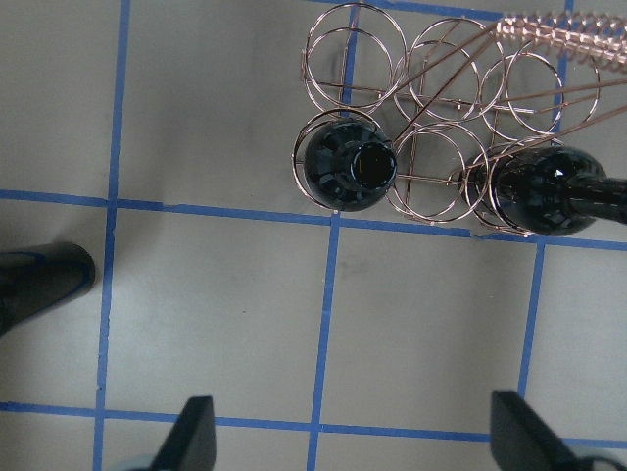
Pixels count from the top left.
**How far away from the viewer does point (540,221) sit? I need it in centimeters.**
35.4 cm

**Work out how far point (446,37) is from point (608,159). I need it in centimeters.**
23.2 cm

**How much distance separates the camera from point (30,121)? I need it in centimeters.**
48.1 cm

